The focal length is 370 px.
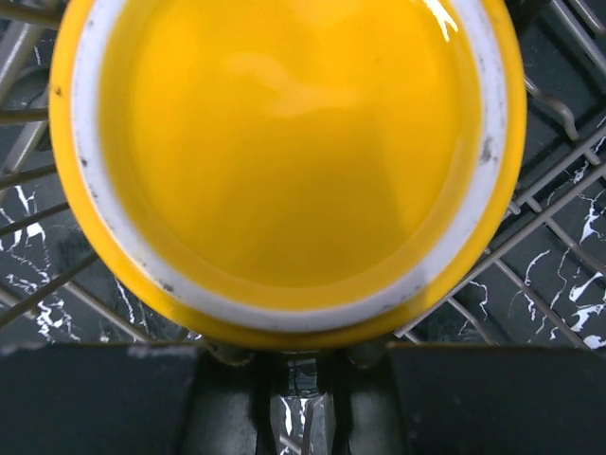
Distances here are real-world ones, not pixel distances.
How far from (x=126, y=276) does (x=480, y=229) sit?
7.1cm

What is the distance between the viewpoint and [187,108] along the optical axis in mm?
78

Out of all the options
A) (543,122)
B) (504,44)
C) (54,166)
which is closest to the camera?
(504,44)

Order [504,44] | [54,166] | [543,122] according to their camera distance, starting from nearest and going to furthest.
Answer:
[504,44], [543,122], [54,166]

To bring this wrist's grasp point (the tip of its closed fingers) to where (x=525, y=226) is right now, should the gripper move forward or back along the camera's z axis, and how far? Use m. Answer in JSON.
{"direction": "forward", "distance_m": 0.024}

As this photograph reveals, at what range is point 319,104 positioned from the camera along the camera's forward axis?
79mm

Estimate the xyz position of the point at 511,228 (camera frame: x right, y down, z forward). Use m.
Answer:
(0.098, -0.001, 0.175)

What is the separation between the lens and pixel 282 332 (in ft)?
0.243

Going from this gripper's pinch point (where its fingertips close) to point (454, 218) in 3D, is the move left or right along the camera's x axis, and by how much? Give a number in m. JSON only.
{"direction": "right", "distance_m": 0.031}

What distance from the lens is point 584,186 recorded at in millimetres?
164

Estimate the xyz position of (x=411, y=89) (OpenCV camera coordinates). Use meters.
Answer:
(0.022, -0.030, 0.078)

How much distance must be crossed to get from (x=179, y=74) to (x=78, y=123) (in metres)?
0.022

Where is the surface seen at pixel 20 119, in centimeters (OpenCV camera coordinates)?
(-13.2, -5.1, 16.8)

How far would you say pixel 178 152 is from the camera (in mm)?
79

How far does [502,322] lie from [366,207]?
15.6 centimetres

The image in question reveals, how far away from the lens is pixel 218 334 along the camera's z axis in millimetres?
76

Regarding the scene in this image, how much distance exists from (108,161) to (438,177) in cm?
6.7

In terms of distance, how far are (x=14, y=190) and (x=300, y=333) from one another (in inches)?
7.45

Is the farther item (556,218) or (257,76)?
(556,218)

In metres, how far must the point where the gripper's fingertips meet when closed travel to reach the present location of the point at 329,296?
0.075

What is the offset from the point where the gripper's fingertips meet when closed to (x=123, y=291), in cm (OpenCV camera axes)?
(-10.0, 1.4, 5.5)

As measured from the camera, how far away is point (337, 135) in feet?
0.262

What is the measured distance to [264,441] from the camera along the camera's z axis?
0.229 ft

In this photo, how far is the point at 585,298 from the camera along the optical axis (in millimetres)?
187

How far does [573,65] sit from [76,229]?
0.241 meters

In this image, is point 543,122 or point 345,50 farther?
point 543,122

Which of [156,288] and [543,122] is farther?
[543,122]
